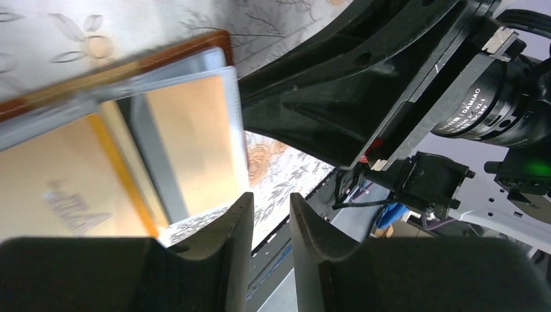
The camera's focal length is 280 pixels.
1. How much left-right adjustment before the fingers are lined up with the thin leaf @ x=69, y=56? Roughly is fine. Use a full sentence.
Measured sideways from the fingers, the position of the thin leaf @ x=69, y=56 is 8 centimeters left.
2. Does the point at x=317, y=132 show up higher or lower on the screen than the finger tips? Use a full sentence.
In the photo, the point at x=317, y=132 appears higher than the finger tips.
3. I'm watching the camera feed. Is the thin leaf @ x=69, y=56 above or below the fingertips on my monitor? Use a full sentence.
In the camera image, the thin leaf @ x=69, y=56 is above the fingertips.
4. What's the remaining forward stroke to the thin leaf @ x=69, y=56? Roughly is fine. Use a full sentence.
Ignoring sideways offset, the thin leaf @ x=69, y=56 is ahead of the fingertips along the gripper's axis by 2 centimeters.
